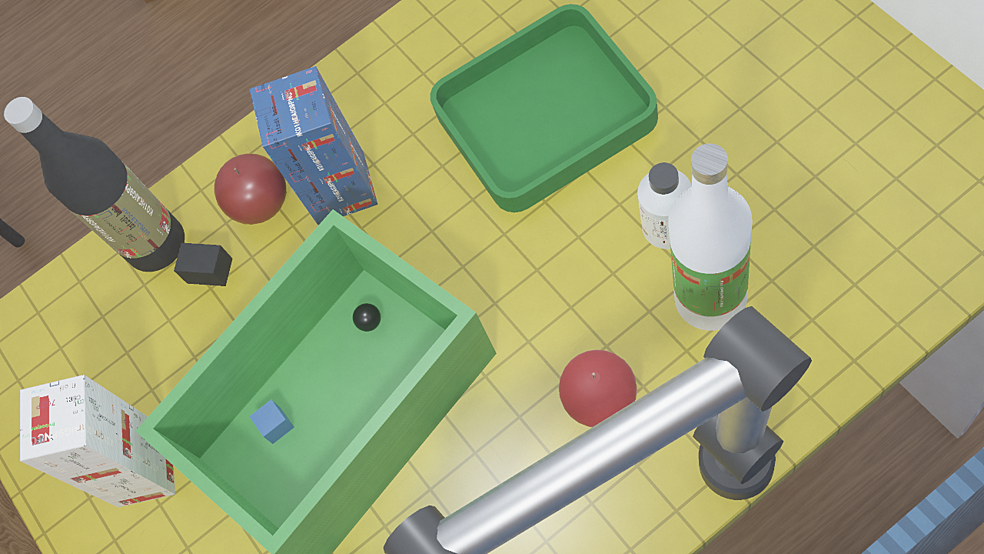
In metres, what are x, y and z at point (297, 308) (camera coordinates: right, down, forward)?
(-0.210, 0.033, 1.252)

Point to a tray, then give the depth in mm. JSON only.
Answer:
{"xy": [544, 107], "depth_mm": 1366}

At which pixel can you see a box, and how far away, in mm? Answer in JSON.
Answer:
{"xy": [91, 442], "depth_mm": 1091}

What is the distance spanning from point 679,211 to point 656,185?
0.124 meters

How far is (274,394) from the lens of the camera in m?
1.280

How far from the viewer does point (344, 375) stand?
1274 mm

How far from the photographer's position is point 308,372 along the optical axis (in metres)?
1.283

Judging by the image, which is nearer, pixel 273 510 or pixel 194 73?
pixel 273 510

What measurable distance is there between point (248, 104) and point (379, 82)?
4.030ft

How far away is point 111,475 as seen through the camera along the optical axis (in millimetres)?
1166

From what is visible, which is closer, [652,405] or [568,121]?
[652,405]

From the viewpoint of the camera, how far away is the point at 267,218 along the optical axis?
134.2cm

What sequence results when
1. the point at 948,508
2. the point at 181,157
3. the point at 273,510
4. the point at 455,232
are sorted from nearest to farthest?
the point at 948,508 → the point at 273,510 → the point at 455,232 → the point at 181,157

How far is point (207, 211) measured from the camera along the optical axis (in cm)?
139.4

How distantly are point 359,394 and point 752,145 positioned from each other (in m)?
0.516

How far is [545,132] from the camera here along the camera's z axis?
4.437ft

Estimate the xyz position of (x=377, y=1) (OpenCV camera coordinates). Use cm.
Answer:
(-26.0, -62.1, 262.8)

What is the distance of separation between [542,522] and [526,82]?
0.522 meters

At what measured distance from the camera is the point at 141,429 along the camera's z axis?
45.71 inches
